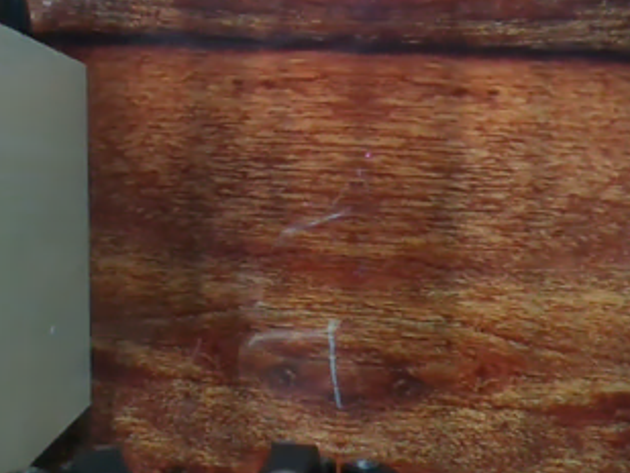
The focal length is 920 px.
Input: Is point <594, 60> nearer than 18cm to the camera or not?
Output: no
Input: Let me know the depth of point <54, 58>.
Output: approx. 38.8cm
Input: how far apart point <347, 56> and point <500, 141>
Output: approx. 8.2cm
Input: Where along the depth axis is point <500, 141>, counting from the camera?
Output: approx. 44.3cm
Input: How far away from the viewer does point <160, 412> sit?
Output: approx. 45.4cm
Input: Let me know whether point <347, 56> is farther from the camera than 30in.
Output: no
